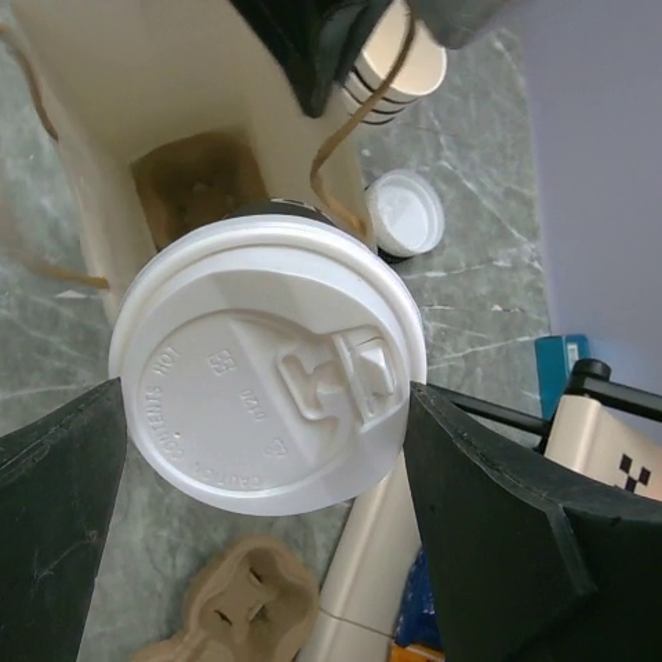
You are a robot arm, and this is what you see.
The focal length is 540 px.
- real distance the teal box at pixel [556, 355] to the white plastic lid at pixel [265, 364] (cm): 63.9
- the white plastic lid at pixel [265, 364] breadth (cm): 7.8
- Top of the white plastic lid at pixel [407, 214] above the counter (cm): 6.2
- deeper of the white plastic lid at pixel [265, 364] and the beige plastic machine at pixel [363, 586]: beige plastic machine
